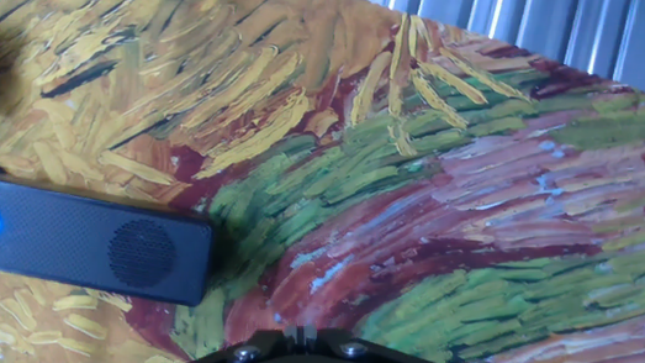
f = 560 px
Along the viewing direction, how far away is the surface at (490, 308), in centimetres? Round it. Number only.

43

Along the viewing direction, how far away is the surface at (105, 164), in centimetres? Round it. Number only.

42

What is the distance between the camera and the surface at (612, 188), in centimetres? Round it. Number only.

43

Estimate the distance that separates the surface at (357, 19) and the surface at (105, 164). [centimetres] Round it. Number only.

22

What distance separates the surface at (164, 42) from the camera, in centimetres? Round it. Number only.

43

